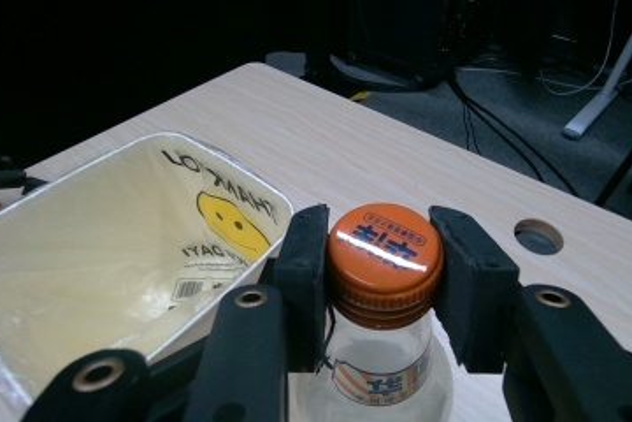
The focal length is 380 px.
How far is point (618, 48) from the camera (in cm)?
179.0
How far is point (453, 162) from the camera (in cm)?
48.5
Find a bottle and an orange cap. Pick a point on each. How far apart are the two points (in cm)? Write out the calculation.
Bottle: at (380, 382), depth ≈ 9.5 cm
Orange cap: at (385, 255), depth ≈ 8.6 cm
Gap across the image ≈ 3.3 cm
Depth gap = 9.5 - 8.6 = 0.9 cm
Distance = sqrt(gap across the image^2 + depth gap^2) = sqrt(3.3^2 + 0.9^2) = 3.4 cm
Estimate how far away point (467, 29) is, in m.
1.916
